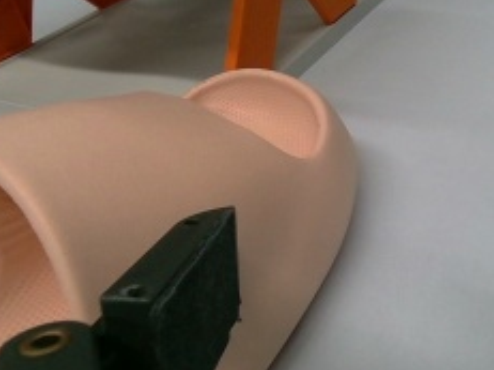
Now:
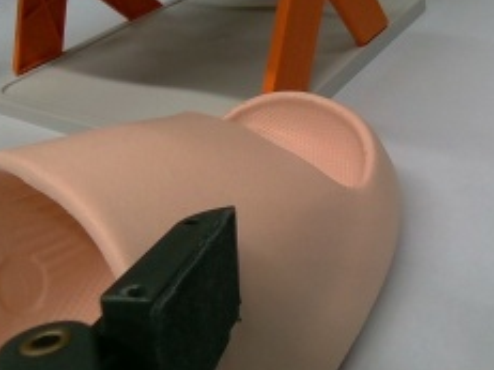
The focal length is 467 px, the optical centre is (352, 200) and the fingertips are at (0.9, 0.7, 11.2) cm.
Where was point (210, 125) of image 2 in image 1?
[159, 101]
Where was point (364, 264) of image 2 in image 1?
[315, 232]
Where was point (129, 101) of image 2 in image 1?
[98, 89]
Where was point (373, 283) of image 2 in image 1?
[325, 253]
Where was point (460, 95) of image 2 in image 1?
[427, 69]
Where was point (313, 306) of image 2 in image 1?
[260, 276]
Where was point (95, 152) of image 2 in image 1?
[33, 129]
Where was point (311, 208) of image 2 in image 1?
[257, 179]
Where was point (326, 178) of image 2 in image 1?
[278, 151]
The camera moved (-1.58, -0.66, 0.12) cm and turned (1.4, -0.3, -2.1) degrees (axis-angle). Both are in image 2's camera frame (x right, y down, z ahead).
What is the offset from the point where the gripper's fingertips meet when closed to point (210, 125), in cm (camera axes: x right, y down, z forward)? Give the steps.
Same point in image 1: (159, 101)
Lens distortion: small
Corrected for the turn = (159, 101) rotated by (-1.4, 0.3, 2.1) degrees = (166, 106)
Parallax in x = 166 - 210 = -44 px
Pixels from centre = 166 - 352 = -186 px
Depth = (focal length * move right - pixels from centre * move ahead) / parallax = (467 * (-1.58) - (-186) * 0.12) / (-44) = (-737.86 - (-22.32)) / (-44) = -715.54 / (-44) = 16.3 cm
Right of the camera = (x - centre x) * depth / focal length = (210 - 352) * 16.3 / 467 = -5.0 cm
Down from the camera = (y - centre y) * depth / focal length = (125 - 200) * 16.3 / 467 = -2.6 cm
Offset = (right, down, depth) - fingertips = (-5.0, -2.6, 16.3) - (0.9, 0.7, 11.2) = (-5.9, -3.3, 5.1) cm
Between the fingers? no
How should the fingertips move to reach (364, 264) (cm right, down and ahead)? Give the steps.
Same point in image 1: (315, 232)
Lens distortion: small
Corrected for the turn = (315, 232) rotated by (-1.4, 0.3, 2.1) degrees = (316, 242)
Parallax in x = 316 - 364 = -48 px
Pixels from centre = 316 - 352 = -36 px
Depth = (focal length * move right - pixels from centre * move ahead) / parallax = (467 * (-1.58) - (-36) * 0.12) / (-48) = (-737.86 - (-4.32)) / (-48) = -733.54 / (-48) = 15.3 cm
Right of the camera = (x - centre x) * depth / focal length = (364 - 352) * 15.3 / 467 = 0.4 cm
Down from the camera = (y - centre y) * depth / focal length = (264 - 200) * 15.3 / 467 = 2.1 cm
Offset = (right, down, depth) - fingertips = (0.4, 2.1, 15.3) - (0.9, 0.7, 11.2) = (-0.5, 1.4, 4.1) cm
Between the fingers? no
